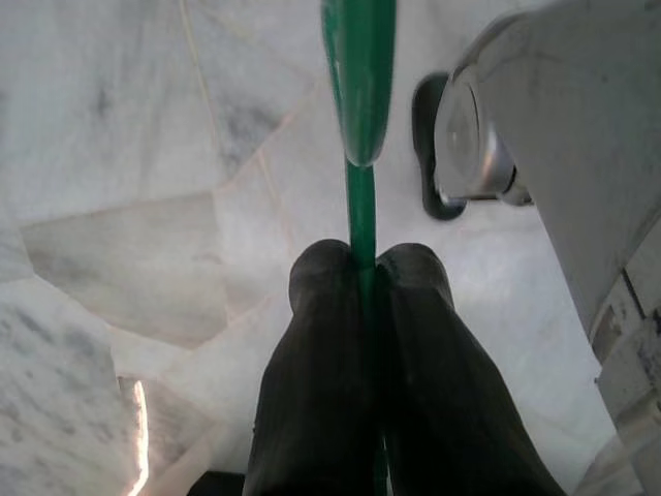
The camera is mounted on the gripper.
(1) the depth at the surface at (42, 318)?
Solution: Depth: 69.6 cm.
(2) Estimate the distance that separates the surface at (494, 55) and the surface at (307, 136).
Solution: The distance is about 38.3 cm.
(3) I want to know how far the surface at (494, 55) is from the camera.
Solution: Roughly 19.8 cm from the viewpoint.
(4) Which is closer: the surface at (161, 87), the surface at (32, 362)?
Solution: The surface at (161, 87) sits closer.
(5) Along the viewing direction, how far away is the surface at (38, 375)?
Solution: Looks like 73.6 cm.
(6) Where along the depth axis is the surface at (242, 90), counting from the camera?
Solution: It's roughly 55.4 cm from the lens.
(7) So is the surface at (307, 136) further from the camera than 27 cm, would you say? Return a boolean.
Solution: true
